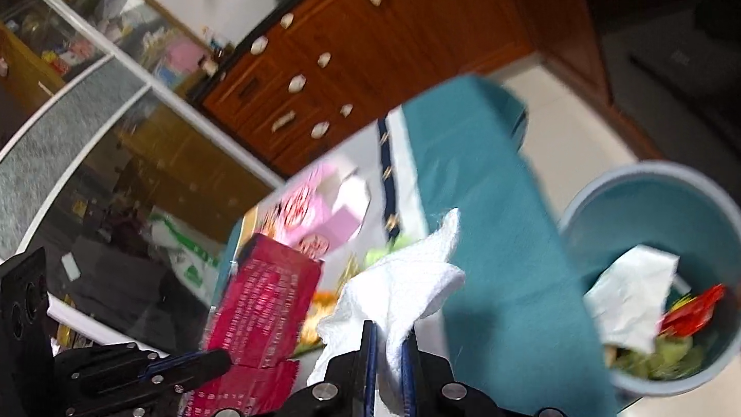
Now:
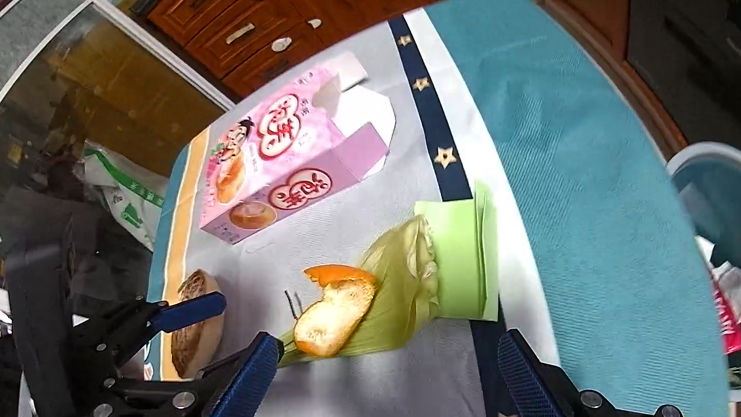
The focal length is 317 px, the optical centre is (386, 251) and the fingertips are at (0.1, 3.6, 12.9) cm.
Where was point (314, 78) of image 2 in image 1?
[319, 174]
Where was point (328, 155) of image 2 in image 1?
[322, 228]
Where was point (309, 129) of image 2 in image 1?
[312, 210]
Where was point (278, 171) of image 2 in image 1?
[293, 239]
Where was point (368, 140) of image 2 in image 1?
[345, 216]
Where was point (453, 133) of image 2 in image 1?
[399, 205]
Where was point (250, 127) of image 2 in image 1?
[280, 209]
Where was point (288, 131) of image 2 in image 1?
[300, 211]
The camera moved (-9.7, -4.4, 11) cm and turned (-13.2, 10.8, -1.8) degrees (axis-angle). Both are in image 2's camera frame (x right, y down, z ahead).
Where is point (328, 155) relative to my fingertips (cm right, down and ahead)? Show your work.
Match in image 1: (322, 228)
Lens distortion: small
Without the rotation = (322, 228) rotated by (13.2, -10.8, 1.8) degrees = (254, 145)
Parallax in x = 254 - 328 = -74 px
Pixels from centre = 254 - 386 = -132 px
Depth = (focal length × move right - pixels from centre × move ahead) / parallax = (317 × (-9.7) - (-132) × 11) / (-74) = (-3074.9 - (-1452)) / (-74) = -1622.9 / (-74) = 21.9 cm
Right of the camera ≈ -4.2 cm
Down from the camera ≈ -7.0 cm
From the fingertips = (right, down, depth) - fingertips = (-4.2, -7.0, 21.9) - (0.1, 3.6, 12.9) = (-4.3, -10.6, 9.0) cm
Between the fingers? no
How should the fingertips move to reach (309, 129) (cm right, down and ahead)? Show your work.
Match in image 1: (312, 210)
Lens distortion: small
Without the rotation = (312, 210) rotated by (13.2, -10.8, 1.8) degrees = (241, 122)
Parallax in x = 241 - 309 = -68 px
Pixels from centre = 241 - 386 = -145 px
Depth = (focal length × move right - pixels from centre × move ahead) / parallax = (317 × (-9.7) - (-145) × 11) / (-68) = (-3074.9 - (-1595)) / (-68) = -1479.9 / (-68) = 21.8 cm
Right of the camera ≈ -5.8 cm
Down from the camera ≈ -9.1 cm
From the fingertips = (right, down, depth) - fingertips = (-5.8, -9.1, 21.8) - (0.1, 3.6, 12.9) = (-5.9, -12.7, 8.9) cm
Between the fingers? no
